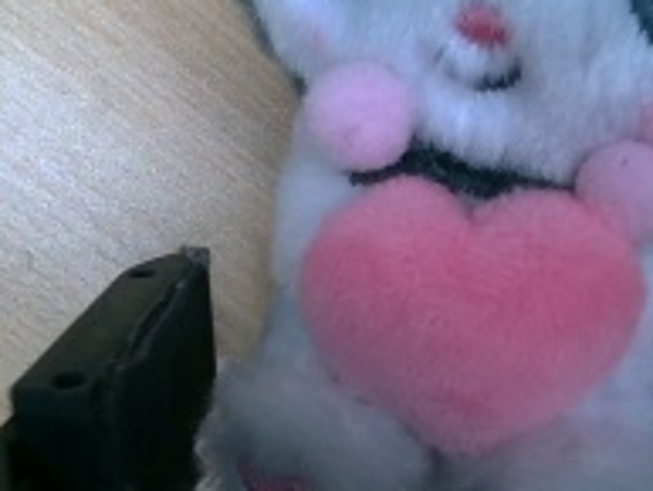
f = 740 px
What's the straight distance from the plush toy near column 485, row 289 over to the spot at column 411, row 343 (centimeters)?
0.8 cm
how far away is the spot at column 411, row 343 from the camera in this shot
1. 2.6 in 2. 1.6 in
1
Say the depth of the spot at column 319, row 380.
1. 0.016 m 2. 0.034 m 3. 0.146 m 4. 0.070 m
4
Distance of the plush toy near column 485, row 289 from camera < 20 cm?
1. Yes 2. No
1
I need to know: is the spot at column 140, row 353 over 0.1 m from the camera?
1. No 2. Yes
1
